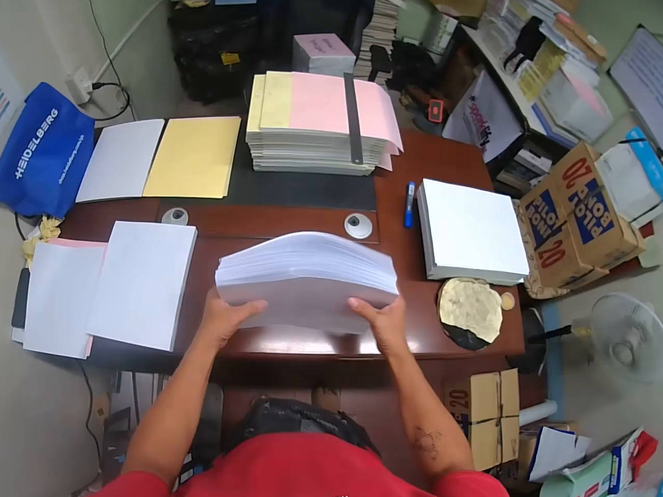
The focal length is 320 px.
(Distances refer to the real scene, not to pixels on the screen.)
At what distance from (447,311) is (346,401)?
2.617 ft

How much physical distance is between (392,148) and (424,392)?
537 mm

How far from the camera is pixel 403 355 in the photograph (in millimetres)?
472

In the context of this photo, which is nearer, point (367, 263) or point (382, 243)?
point (367, 263)

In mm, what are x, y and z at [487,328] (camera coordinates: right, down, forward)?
(389, 184, 696)

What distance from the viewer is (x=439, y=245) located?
65.5cm

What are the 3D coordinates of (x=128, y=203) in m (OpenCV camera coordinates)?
(-0.506, -0.131, 0.678)

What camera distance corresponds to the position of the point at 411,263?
744 mm

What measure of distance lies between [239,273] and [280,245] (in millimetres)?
72

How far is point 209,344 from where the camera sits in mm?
441

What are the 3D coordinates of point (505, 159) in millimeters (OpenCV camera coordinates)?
(932, -499, 1465)

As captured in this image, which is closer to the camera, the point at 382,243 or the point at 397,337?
the point at 397,337

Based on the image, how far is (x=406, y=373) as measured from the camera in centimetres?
45.8

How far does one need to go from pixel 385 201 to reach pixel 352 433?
1.806 feet

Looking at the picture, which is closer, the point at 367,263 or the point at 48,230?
the point at 367,263

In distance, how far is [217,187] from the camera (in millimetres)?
725

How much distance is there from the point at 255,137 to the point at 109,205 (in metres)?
0.42

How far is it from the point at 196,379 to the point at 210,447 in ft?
1.72

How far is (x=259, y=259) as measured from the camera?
17.86 inches

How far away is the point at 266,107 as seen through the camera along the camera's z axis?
65.8cm

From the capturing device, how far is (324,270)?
0.47 metres
